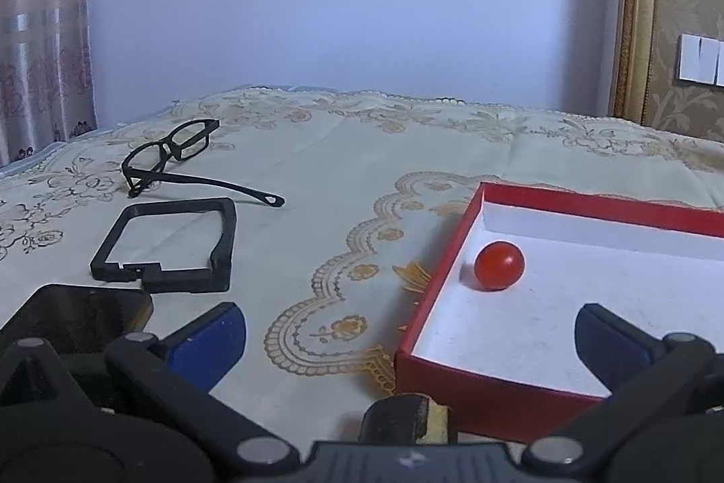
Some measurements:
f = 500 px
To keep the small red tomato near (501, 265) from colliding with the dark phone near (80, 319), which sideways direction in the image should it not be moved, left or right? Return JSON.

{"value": "left"}

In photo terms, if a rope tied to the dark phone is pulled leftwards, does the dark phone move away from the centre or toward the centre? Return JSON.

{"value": "away from the centre"}

